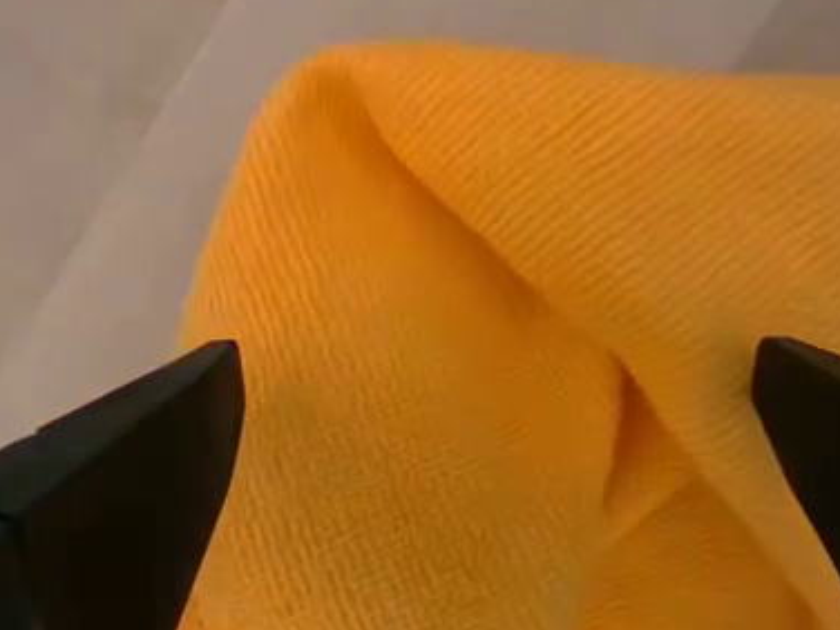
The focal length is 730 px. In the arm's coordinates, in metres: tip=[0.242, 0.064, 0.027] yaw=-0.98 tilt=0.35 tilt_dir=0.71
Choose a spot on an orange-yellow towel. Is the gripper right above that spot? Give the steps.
Orange-yellow towel: at (526, 231)
Where the gripper would land: (493, 367)
Error right in the image ~ 0.006 m
Error up in the image ~ 0.023 m
Image right, in the arm's axes = (cos(yaw), sin(yaw)) = (cos(-0.98), sin(-0.98)) = (0.557, -0.830)
Image up, in the arm's axes = (-sin(yaw), cos(yaw)) = (0.830, 0.557)
Move = error right * image right + error up * image up = 0.006 * (0.557, -0.830) + 0.023 * (0.830, 0.557) = (0.022, 0.008) m
Target = tip + move = (0.242, 0.064) + (0.022, 0.008) = (0.264, 0.072) m
Length of the move = sqrt(0.022**2 + 0.008**2) = 0.023 m
Lined up (within 0.02 m)? 0.023 >= 0.02, so no
